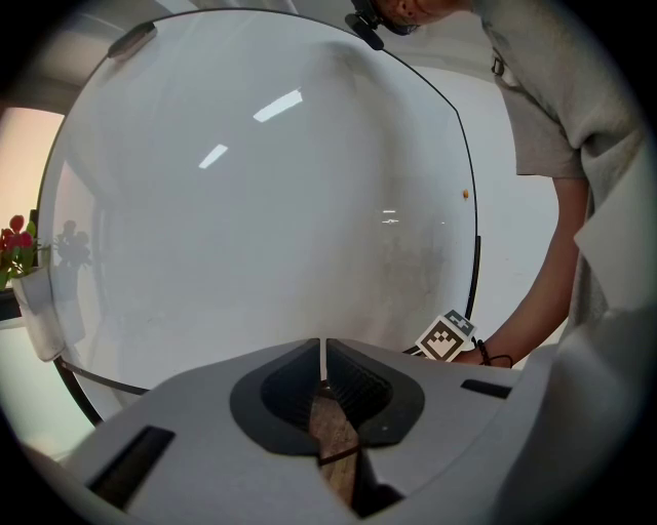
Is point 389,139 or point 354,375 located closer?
point 354,375

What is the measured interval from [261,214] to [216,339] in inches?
6.55

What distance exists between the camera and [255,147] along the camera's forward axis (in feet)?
0.507

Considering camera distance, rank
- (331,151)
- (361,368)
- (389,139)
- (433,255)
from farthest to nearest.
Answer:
(433,255), (389,139), (331,151), (361,368)

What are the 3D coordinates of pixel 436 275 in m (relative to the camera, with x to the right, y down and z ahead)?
(0.278, 0.034, 0.341)

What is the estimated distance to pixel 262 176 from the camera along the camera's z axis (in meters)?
0.165

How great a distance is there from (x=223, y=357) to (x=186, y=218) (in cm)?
17.8

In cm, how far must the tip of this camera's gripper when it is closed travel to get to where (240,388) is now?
7.6

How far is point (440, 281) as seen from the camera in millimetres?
355

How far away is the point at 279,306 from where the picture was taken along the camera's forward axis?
19.1cm

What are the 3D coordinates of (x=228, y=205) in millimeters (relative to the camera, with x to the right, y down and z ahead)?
(-111, -64, 153)

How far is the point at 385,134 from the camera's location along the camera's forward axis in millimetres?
237

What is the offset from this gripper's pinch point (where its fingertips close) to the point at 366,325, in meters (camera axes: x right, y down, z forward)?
(0.064, 0.060, 0.149)

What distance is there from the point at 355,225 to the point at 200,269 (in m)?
0.212

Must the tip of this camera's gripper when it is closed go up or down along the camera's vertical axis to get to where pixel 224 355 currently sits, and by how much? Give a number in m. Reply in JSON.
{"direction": "down", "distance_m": 0.070}

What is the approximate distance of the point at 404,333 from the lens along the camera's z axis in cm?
31.3

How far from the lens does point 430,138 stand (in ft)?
0.991

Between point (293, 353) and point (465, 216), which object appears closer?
point (293, 353)

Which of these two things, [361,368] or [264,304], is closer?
[361,368]

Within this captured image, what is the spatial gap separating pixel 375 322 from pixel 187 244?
305 millimetres

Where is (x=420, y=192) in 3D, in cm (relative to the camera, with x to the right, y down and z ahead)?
(20.2, -15.0, 28.7)

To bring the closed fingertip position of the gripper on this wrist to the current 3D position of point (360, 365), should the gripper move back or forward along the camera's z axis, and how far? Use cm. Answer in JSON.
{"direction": "back", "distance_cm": 4.1}

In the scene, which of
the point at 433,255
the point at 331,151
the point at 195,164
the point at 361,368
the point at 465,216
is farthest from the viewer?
the point at 465,216

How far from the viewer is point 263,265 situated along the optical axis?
0.582ft

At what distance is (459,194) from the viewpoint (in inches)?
14.62

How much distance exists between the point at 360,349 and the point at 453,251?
0.453 metres
